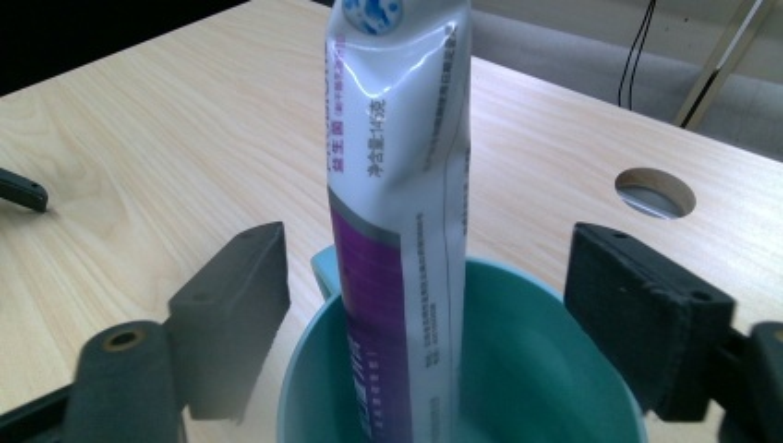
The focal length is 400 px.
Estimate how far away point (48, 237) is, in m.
0.283
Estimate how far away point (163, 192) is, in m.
0.305
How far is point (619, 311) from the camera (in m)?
0.077
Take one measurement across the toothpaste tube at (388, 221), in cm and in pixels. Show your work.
Real size ~ 3.5 cm
Edge pixels: (333, 221), (466, 221)
Apparent size = 466 - 333 = 133 px
